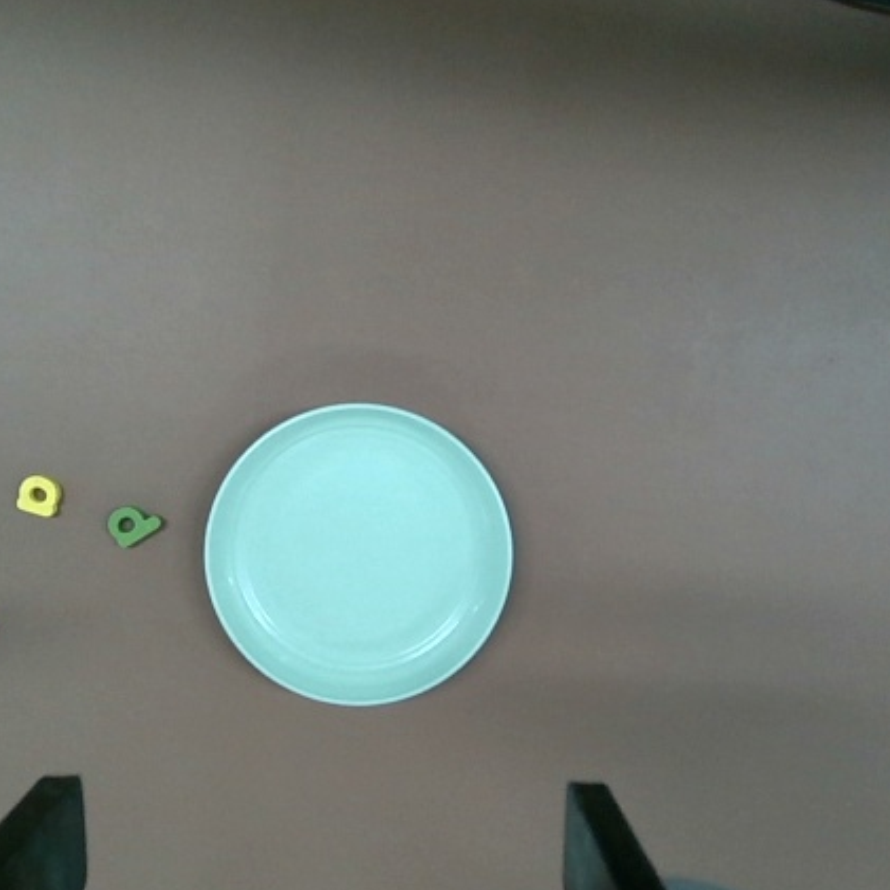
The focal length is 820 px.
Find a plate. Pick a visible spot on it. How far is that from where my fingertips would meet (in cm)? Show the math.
Where the fingertips would meet: pixel (332, 800), depth ≈ 16.4 cm
Plate: pixel (360, 531), depth ≈ 55.0 cm
Forward = object depth - fingertip depth = 55.0 - 16.4 = 38.6 cm
Right of the fingertips ≈ -0.6 cm
Down from the fingertips ≈ -4.0 cm
Distance = sqrt(forward^2 + right^2 + down^2) = sqrt(38.6^2 + (-0.6)^2 + (-4.0)^2) = 38.8 cm
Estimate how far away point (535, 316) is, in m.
0.536
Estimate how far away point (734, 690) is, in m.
0.571
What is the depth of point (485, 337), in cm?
53.7
